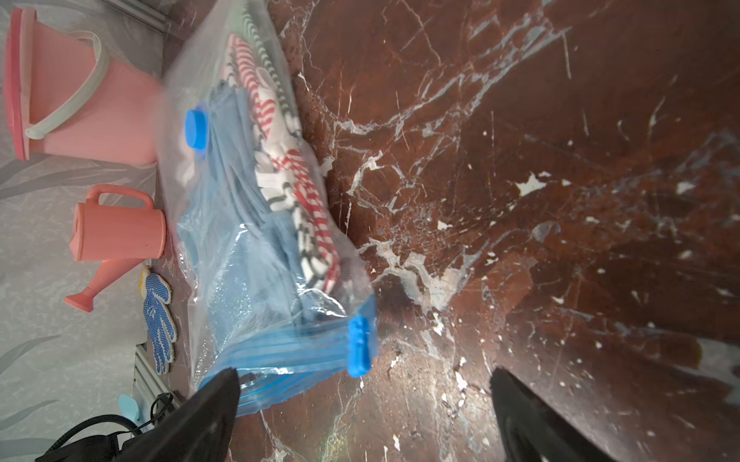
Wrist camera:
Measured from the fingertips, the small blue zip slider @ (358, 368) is 53 millimeters away.
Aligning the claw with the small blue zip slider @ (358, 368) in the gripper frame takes 2 millimeters to the left and 39 millimeters down.
